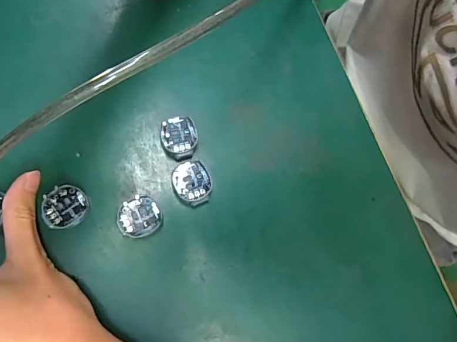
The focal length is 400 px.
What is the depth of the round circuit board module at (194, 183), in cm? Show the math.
Edge pixels: (191, 160), (191, 206)
Real size ≈ 3.1 cm
Size in the image = 206 − 160 = 46 px
Distance = focal length × real size / size in the image = 400 × 3.1 / 46 = 27.0 cm
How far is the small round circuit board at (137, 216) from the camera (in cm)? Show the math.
Edge pixels: (117, 217), (162, 217)
Real size ≈ 3.0 cm
Size in the image = 162 − 117 = 45 px
Distance = focal length × real size / size in the image = 400 × 3.0 / 45 = 26.7 cm
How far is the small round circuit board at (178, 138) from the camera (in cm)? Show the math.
Edge pixels: (178, 116), (178, 161)
Real size ≈ 3.1 cm
Size in the image = 161 − 116 = 45 px
Distance = focal length × real size / size in the image = 400 × 3.1 / 45 = 27.6 cm
